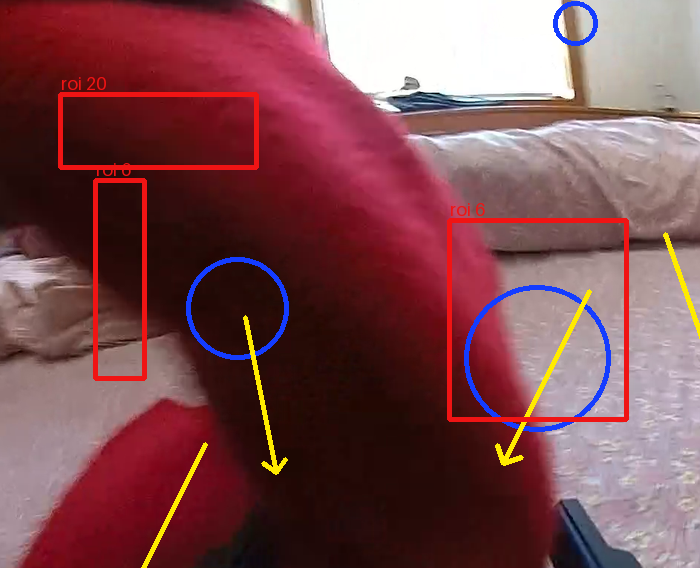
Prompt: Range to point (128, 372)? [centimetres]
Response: around 42.2 centimetres

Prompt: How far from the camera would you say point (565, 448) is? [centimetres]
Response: around 20.2 centimetres

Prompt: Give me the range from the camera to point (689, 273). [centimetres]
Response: around 41.5 centimetres

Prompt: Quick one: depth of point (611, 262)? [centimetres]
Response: around 48.1 centimetres

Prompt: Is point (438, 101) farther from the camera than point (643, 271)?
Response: yes

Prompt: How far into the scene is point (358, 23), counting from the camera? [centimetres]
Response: around 254.2 centimetres

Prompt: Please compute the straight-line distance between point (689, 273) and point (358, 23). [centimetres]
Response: around 270.8 centimetres

